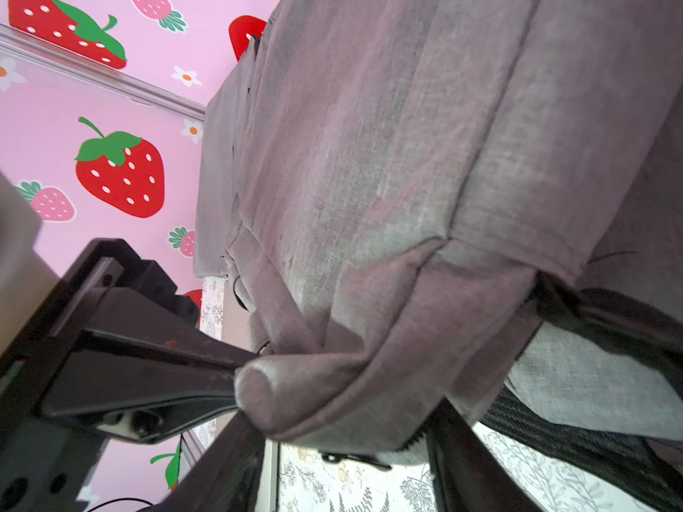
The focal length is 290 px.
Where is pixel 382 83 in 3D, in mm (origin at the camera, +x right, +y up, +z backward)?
(17, 68, -120)

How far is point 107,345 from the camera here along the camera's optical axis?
11.5cm

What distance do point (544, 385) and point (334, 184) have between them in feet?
0.458

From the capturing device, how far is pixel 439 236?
0.073m

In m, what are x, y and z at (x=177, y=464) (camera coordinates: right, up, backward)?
(-0.404, -0.480, -0.718)

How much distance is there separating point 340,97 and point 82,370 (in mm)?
166

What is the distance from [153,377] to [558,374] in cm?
18.0

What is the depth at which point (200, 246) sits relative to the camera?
63.6cm

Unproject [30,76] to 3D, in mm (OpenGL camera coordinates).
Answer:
(-621, 335, -572)

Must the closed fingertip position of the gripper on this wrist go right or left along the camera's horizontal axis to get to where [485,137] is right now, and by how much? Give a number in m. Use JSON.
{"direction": "right", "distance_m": 0.032}

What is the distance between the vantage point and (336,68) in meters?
0.177

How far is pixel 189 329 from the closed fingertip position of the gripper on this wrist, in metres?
0.075

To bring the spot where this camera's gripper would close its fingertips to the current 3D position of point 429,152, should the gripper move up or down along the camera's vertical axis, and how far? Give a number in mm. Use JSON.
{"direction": "up", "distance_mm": 77}

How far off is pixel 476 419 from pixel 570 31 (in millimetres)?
95

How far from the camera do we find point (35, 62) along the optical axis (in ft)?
1.889

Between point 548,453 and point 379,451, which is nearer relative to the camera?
point 379,451

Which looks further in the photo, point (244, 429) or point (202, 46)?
point (202, 46)

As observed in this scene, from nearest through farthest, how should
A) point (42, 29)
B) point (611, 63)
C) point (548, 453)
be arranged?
point (611, 63), point (548, 453), point (42, 29)

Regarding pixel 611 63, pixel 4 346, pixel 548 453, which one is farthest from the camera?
pixel 548 453

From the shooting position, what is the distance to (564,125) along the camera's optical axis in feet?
0.200

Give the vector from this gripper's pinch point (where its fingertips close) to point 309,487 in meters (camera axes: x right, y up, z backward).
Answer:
(-0.037, -0.188, -0.224)

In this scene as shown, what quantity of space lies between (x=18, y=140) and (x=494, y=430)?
876 mm

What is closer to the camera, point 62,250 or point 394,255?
point 394,255

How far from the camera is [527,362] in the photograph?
149 mm

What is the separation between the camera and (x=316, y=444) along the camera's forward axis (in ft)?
0.255

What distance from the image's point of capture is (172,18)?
511 millimetres

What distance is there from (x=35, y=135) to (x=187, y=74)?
1.042 ft
